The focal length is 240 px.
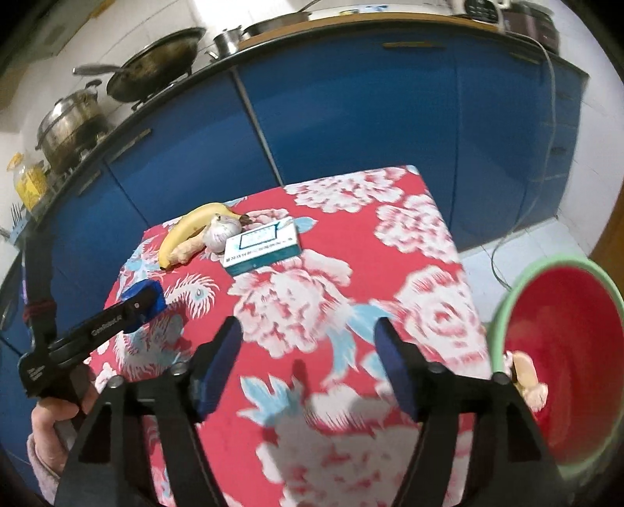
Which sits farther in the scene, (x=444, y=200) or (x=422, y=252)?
(x=444, y=200)

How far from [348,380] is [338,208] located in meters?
0.213

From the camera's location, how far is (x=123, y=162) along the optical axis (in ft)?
1.346

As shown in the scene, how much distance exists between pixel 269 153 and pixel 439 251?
0.410 metres

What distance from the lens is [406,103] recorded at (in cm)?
40.8

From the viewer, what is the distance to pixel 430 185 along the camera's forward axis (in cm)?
56.9

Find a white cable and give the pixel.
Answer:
(492,266)

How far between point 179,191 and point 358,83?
18.43 inches

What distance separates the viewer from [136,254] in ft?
1.350

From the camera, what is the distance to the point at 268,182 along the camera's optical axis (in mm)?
525

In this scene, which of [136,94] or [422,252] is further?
[136,94]

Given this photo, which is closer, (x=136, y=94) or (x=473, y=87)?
(x=473, y=87)

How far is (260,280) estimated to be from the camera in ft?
0.850

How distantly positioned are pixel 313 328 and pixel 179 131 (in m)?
0.475

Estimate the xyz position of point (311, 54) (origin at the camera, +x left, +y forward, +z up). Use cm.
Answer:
(-0.1, 32.8, 38.1)

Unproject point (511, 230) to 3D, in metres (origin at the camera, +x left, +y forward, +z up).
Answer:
(-0.834, 0.732, 0.117)

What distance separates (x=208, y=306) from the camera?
254 millimetres

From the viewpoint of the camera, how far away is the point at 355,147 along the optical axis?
0.484m
